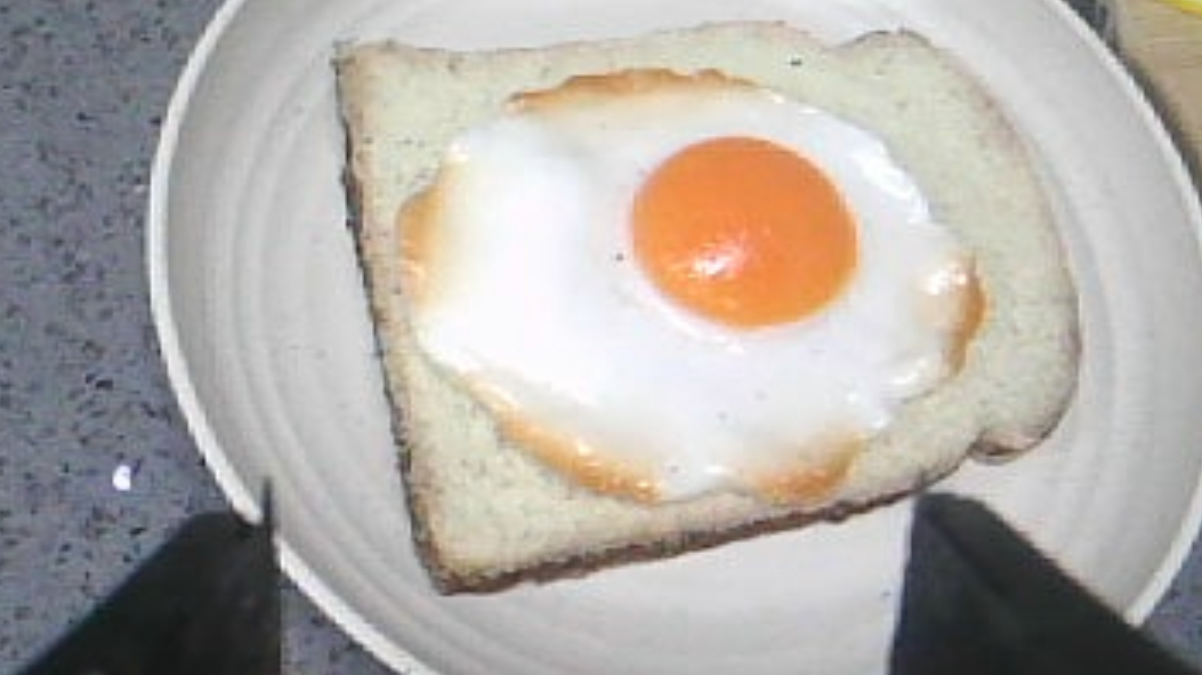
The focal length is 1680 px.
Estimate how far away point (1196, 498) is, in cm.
29.4
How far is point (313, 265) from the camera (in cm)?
31.4
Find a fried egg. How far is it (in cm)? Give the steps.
Pixel: (683, 275)
Endpoints: (510, 104), (856, 451)
Size in pixels = √((856 − 510)² + (451 − 104)²) = 490 px
Real size ≈ 8.9 cm
Depth = focal length × real size ÷ size in pixels = 1680 × 8.9 ÷ 490 = 30.5 cm
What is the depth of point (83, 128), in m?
0.324
